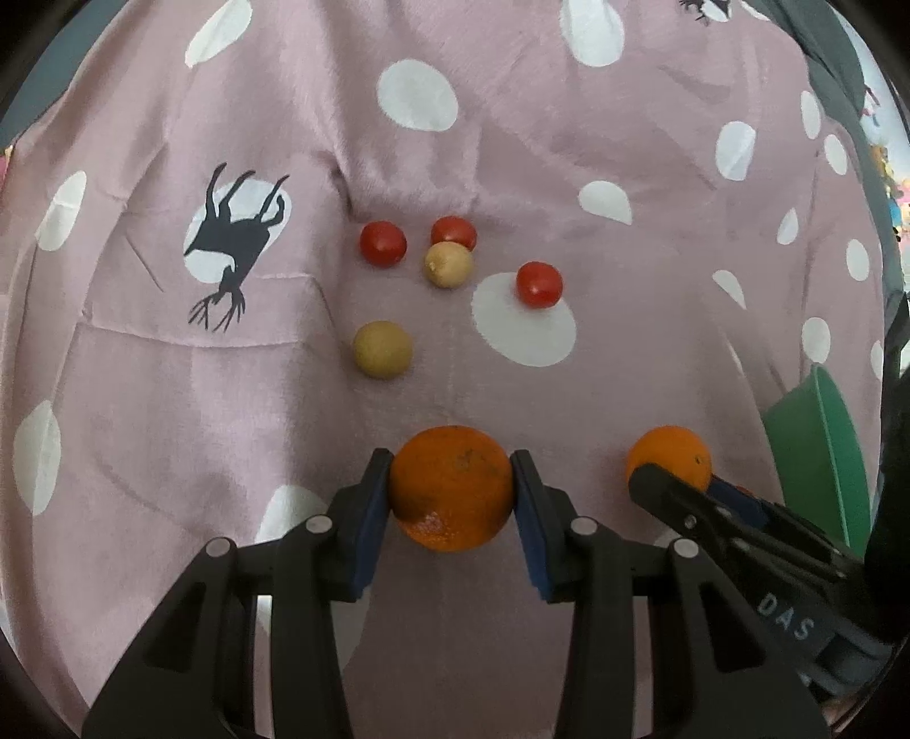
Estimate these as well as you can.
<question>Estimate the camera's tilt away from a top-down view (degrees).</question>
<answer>34</answer>
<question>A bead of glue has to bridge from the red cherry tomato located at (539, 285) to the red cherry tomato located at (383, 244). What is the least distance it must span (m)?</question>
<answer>0.07</answer>
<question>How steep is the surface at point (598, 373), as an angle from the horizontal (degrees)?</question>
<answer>0</answer>
